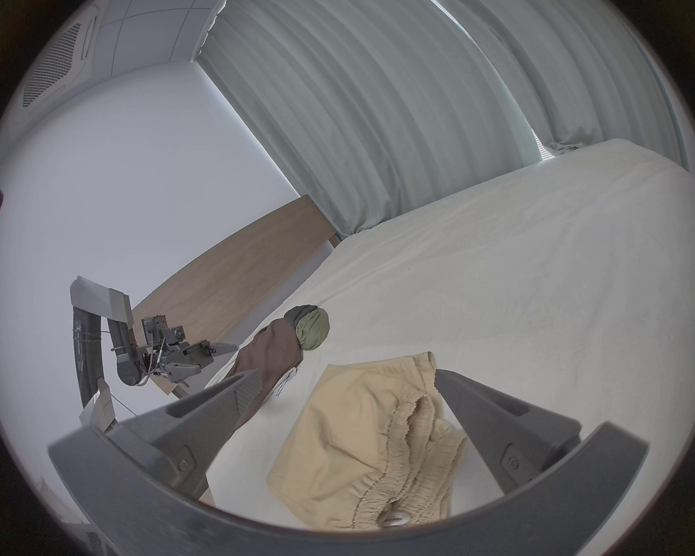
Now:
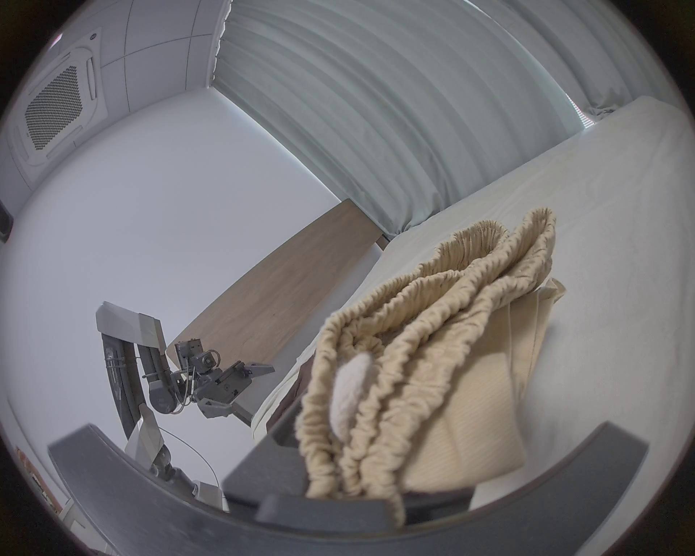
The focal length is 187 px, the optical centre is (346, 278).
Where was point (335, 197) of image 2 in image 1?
[295, 192]
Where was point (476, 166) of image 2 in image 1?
[429, 181]
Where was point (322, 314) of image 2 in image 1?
[268, 304]
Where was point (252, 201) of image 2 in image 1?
[212, 186]
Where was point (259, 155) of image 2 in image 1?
[226, 140]
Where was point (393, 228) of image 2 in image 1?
[346, 229]
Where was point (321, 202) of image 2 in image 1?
[281, 195]
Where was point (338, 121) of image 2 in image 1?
[309, 118]
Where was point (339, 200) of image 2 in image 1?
[298, 195]
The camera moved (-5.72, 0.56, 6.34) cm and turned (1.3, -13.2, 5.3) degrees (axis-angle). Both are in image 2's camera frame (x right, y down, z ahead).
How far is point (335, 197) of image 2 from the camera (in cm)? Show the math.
Match in image 1: (295, 192)
Lens distortion: small
With the camera's turn undone = (295, 192) rotated by (-1.3, 13.2, -5.3) degrees = (332, 203)
Shift in y = 203 - 197 = 6 px, too small to triangulate
Estimated depth ~ 141.1 cm
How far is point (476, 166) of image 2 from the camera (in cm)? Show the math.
Match in image 1: (429, 181)
Lens distortion: too large to triangulate
Estimated depth ~ 79.1 cm
